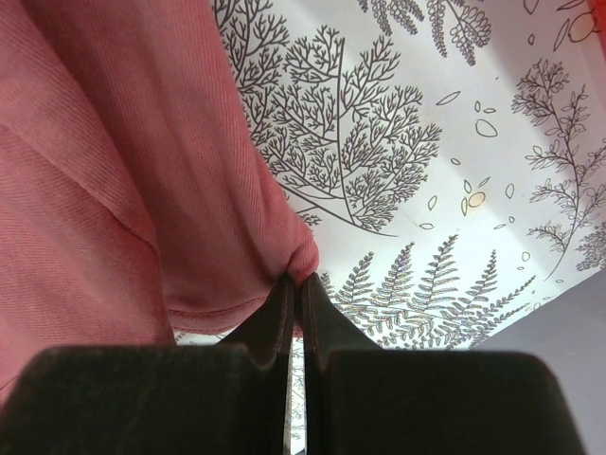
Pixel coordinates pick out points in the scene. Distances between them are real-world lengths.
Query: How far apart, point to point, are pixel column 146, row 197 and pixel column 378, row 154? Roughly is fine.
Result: roughly 7 cm
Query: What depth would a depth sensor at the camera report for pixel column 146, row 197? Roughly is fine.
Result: roughly 11 cm
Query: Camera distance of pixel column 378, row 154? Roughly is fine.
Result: roughly 12 cm
